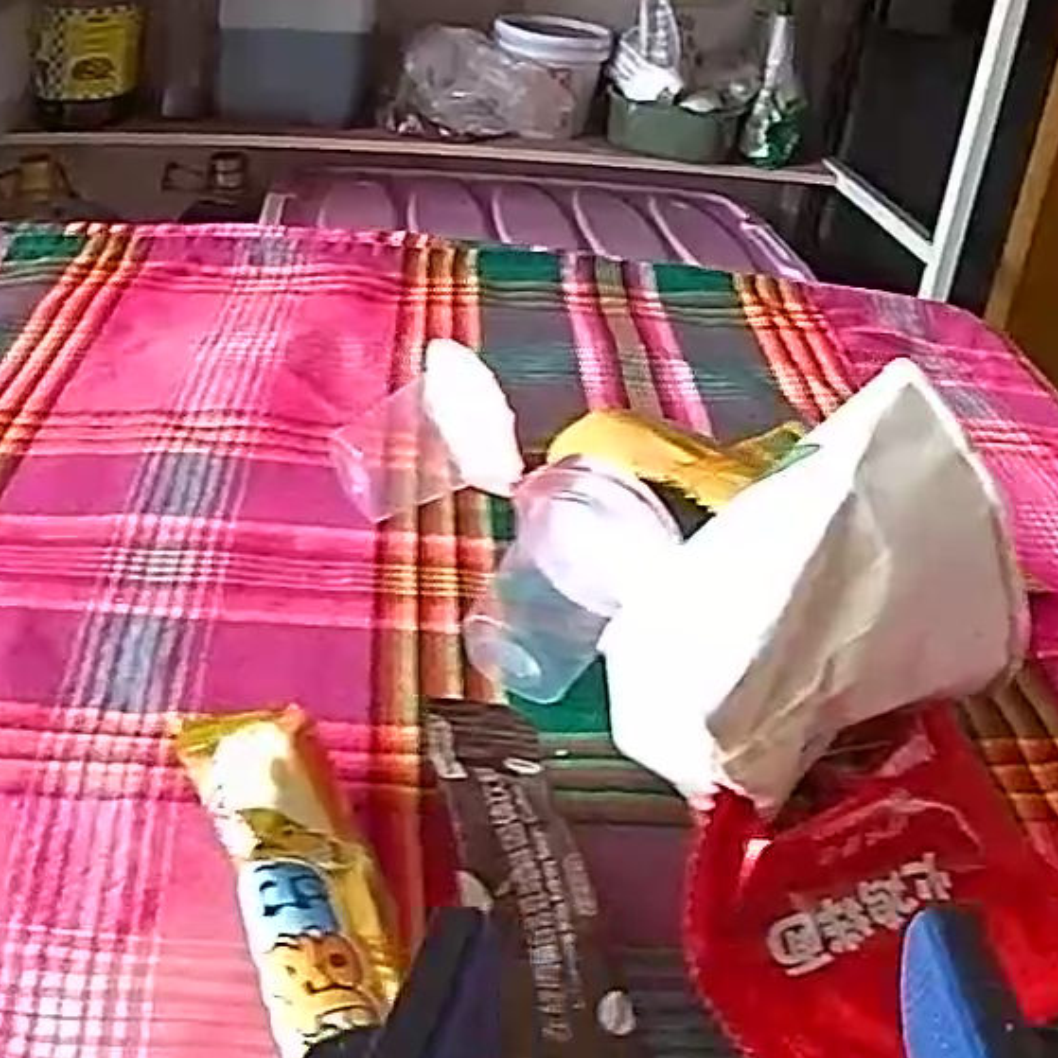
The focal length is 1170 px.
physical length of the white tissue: 3.5 in
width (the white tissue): 2.2 in
